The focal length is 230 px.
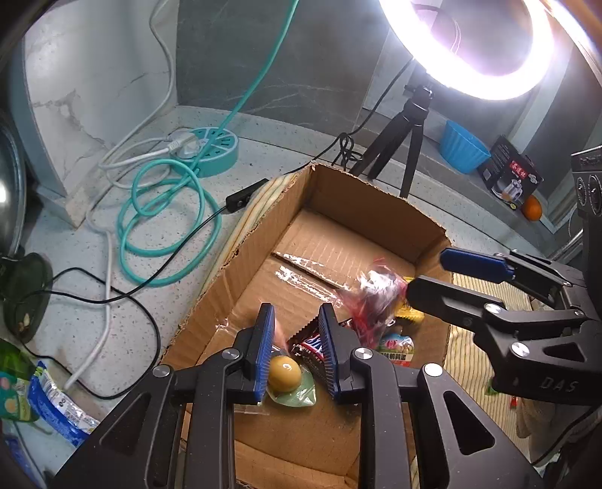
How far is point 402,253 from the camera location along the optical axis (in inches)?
9.80

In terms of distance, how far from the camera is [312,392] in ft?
0.501

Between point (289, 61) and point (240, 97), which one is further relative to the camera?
point (240, 97)

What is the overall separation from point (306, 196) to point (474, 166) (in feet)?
1.182

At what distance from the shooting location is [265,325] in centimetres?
9.9

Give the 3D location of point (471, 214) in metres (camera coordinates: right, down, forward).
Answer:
(0.371, -0.076, 0.384)

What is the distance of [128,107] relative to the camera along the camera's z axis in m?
0.243

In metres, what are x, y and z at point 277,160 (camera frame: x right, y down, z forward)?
(-0.032, -0.154, 0.374)

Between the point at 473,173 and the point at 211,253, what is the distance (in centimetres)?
52.4

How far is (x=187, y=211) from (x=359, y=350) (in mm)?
275

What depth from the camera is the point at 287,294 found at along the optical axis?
0.669 feet

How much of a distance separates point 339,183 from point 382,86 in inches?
12.60

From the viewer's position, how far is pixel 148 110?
0.965ft

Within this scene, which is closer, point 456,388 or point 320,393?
point 456,388

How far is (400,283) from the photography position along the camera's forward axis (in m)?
0.170

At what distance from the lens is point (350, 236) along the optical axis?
0.830 ft

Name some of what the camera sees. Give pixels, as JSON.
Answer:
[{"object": "red-edged clear packet", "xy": [376, 301]}]

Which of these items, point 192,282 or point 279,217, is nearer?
point 279,217
